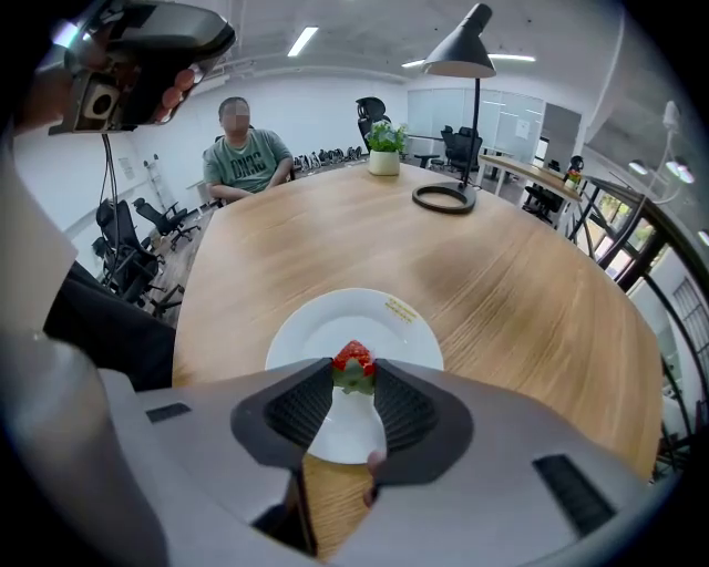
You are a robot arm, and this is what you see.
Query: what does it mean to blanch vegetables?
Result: boil briefly, then chill in ice water
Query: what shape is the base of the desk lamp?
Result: an open ring
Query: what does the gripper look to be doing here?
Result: It seems to be picking up a strawberry from a plate or placing it there.
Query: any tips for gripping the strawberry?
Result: squeeze gently, it bruises easily
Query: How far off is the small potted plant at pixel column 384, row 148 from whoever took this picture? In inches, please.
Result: Estimated at 17.8 in.
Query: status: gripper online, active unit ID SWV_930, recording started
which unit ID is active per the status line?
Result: SWV_930
